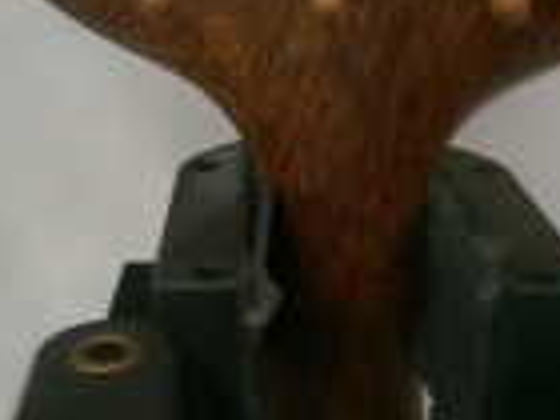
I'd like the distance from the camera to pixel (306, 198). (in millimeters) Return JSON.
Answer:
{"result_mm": 81}
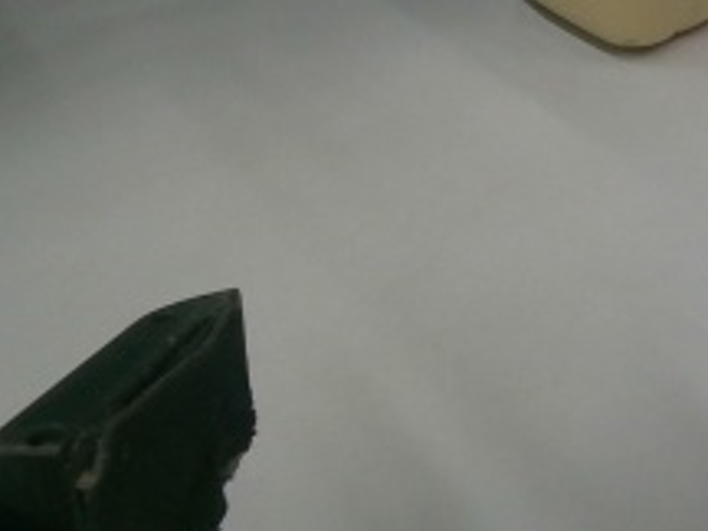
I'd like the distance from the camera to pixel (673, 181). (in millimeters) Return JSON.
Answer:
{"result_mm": 235}
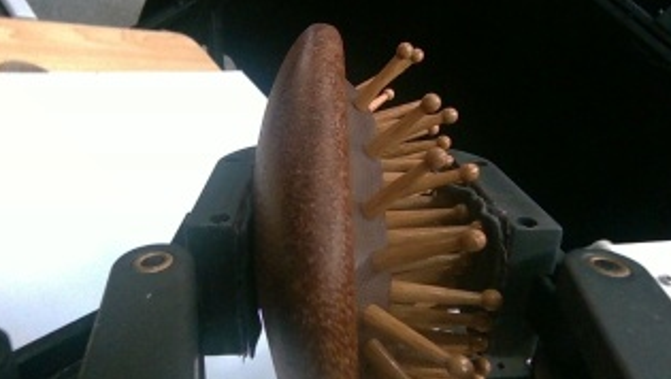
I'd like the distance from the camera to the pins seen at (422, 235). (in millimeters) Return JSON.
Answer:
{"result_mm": 87}
